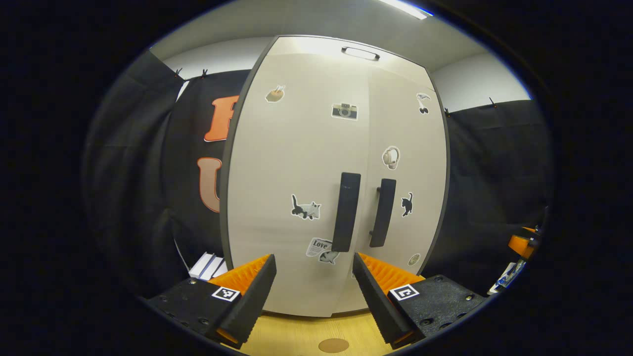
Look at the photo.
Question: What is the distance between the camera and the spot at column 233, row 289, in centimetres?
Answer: Approx. 7 centimetres.

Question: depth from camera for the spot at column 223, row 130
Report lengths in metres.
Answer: Approx. 0.70 metres.

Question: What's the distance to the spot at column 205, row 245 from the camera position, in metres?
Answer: Approx. 0.66 metres.

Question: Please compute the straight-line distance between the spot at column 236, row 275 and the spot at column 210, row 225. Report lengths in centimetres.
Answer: Approx. 78 centimetres.

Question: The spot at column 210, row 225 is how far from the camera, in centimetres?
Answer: Approx. 67 centimetres.

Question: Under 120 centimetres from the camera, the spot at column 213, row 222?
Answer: Yes.

